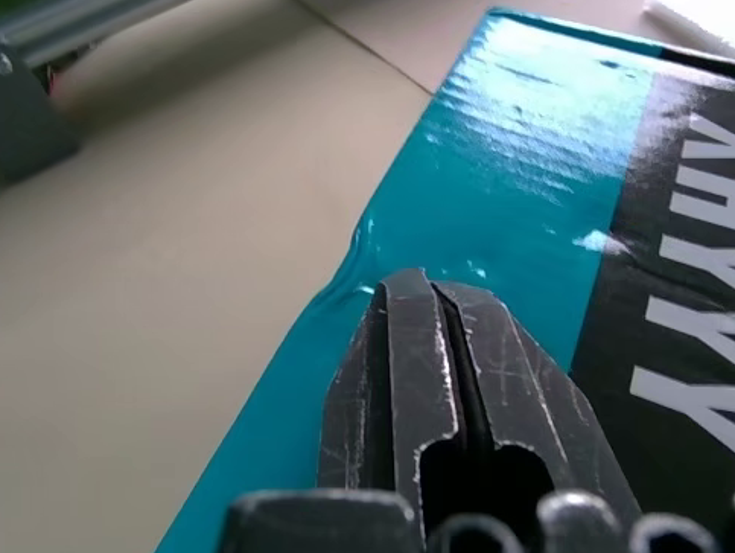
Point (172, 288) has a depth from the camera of 26 centimetres.
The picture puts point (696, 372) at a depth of 12 centimetres.
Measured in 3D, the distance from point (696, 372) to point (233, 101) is 28 centimetres.
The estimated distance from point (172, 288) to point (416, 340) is 20 centimetres.
